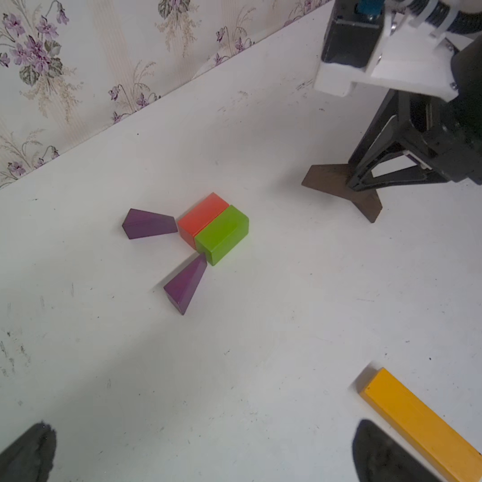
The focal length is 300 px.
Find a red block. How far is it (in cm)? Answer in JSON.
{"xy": [209, 208], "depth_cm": 35.8}
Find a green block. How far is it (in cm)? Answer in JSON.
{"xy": [227, 229], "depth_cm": 34.1}
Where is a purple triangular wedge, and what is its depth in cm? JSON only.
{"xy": [143, 223], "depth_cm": 36.2}
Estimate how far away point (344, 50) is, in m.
0.192
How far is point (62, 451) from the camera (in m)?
0.280
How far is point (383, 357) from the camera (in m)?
0.289
